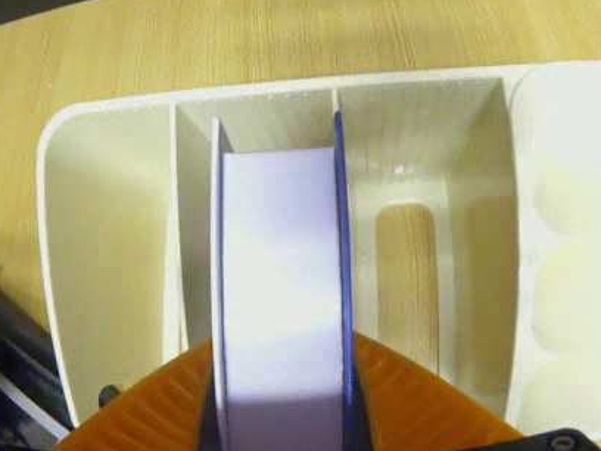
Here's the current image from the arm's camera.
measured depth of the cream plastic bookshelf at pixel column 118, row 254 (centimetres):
32.9
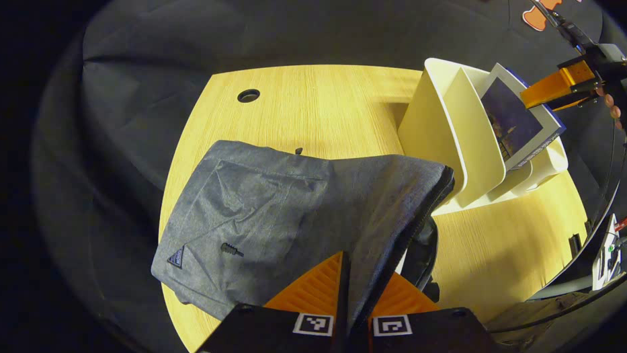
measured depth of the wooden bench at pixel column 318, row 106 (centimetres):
48.4
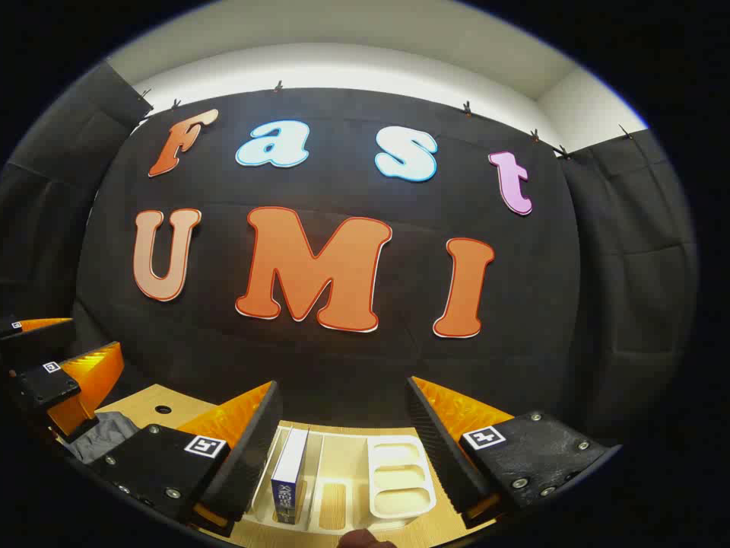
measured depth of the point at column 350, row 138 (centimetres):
59.1
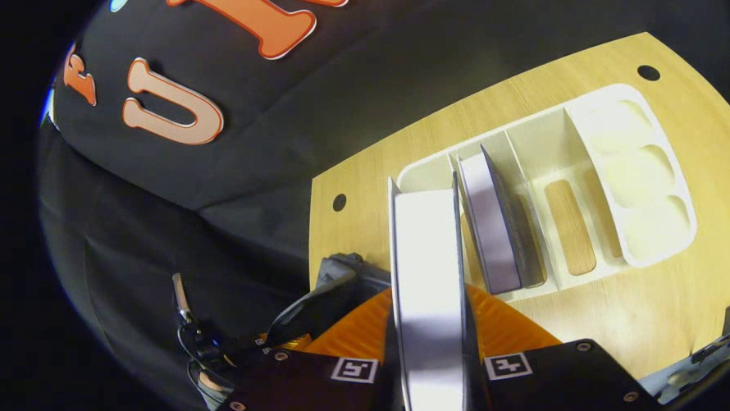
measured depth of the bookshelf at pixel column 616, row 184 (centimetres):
17.8
